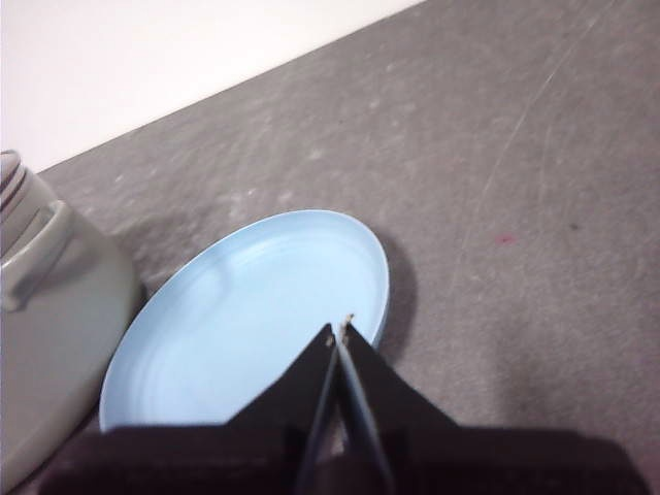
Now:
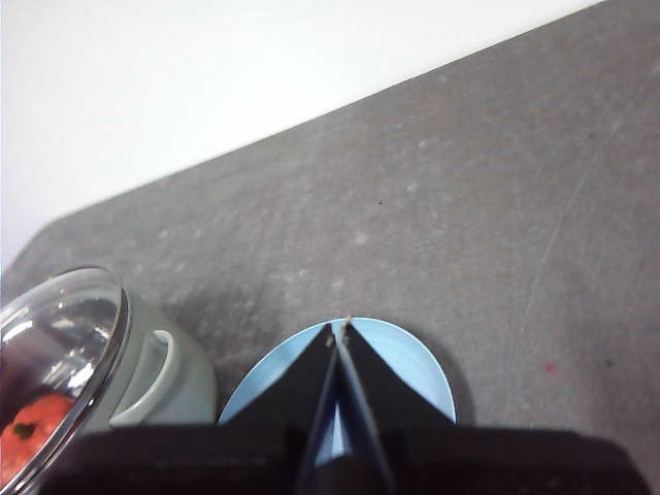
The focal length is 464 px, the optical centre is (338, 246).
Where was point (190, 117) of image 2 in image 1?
[155, 63]
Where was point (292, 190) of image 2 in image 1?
[253, 124]
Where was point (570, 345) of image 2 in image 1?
[530, 216]
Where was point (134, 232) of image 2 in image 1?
[91, 180]
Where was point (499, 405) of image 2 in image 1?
[445, 282]
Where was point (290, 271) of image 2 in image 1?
[239, 192]
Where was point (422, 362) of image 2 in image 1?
[362, 246]
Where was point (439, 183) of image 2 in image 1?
[403, 96]
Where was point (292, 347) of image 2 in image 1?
[226, 248]
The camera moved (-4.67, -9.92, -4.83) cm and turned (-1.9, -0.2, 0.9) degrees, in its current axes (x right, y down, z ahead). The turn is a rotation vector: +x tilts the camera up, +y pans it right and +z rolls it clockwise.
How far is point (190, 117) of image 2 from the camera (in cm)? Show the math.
Match in image 1: (155, 63)
Lens distortion: small
Corrected for the turn = (155, 63) rotated by (1.9, 0.2, -0.9) degrees = (151, 48)
Shift in y = 48 − 117 = -69 px
Pixels from centre = 48 − 246 = -198 px
Depth = (focal length × move down − pixels from centre × move ahead) ÷ shift = (464 × (-9.92) − (-198) × (-4.83)) ÷ (-69) = (-4602.88 − 956.34) ÷ (-69) = -5559.22 ÷ (-69) = 80.6 cm
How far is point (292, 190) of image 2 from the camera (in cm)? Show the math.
Match in image 1: (253, 124)
Lens distortion: small
Corrected for the turn = (253, 124) rotated by (1.9, 0.2, -0.9) degrees = (252, 109)
Shift in y = 109 − 190 = -81 px
Pixels from centre = 109 − 246 = -137 px
Depth = (focal length × move down − pixels from centre × move ahead) ÷ shift = (464 × (-9.92) − (-137) × (-4.83)) ÷ (-81) = (-4602.88 − 661.71) ÷ (-81) = -5264.59 ÷ (-81) = 65.0 cm
